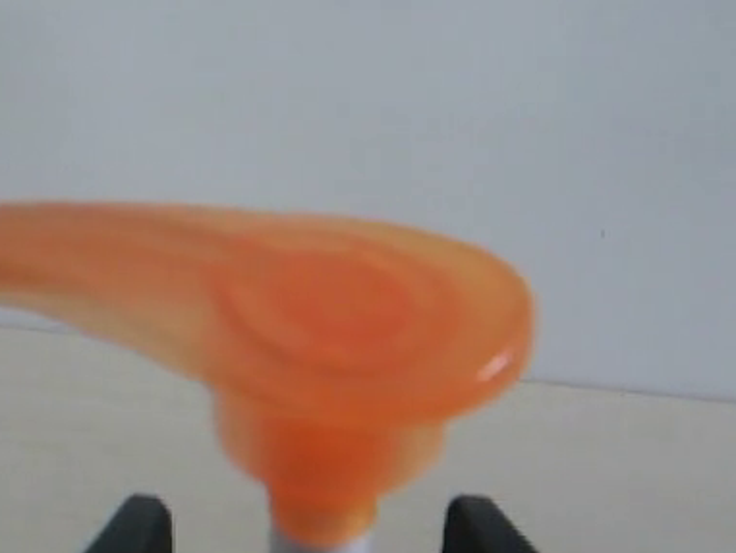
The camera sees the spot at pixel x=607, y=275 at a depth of 53.1 centimetres.
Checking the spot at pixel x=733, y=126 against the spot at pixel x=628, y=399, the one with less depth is the spot at pixel x=733, y=126.
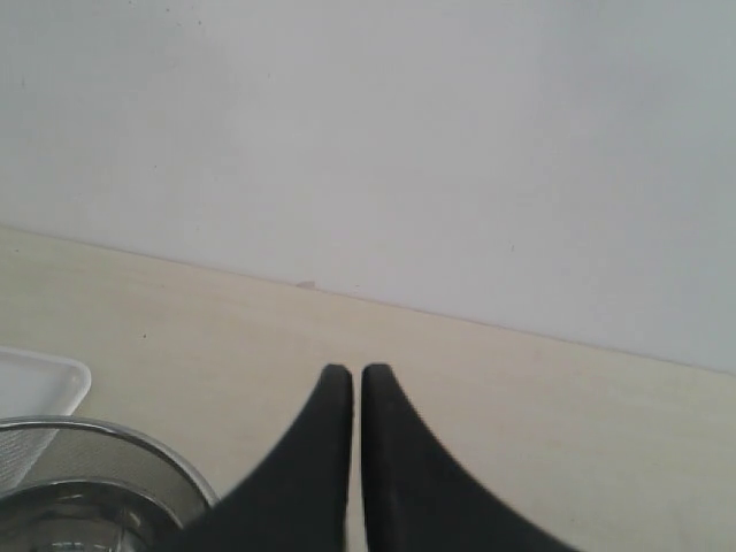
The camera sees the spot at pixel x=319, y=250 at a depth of 62.4 centimetres.
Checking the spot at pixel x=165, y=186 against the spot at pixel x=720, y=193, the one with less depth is the spot at pixel x=720, y=193.
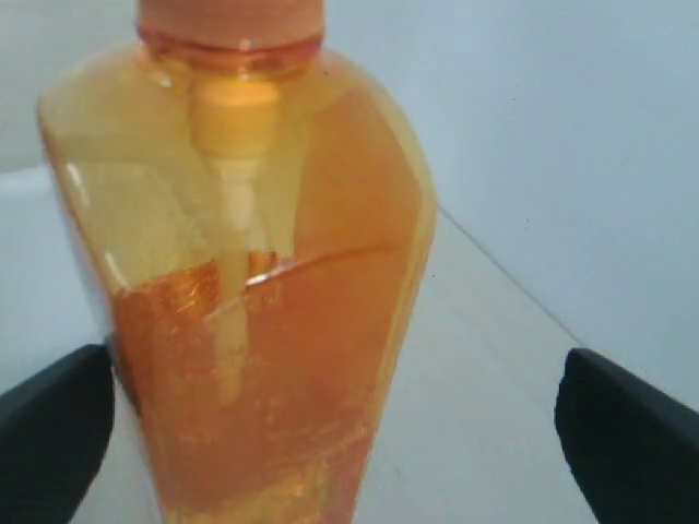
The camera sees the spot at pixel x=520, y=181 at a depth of 35.0 centimetres.
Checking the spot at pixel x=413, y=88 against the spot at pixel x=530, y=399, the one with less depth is the spot at pixel x=530, y=399.
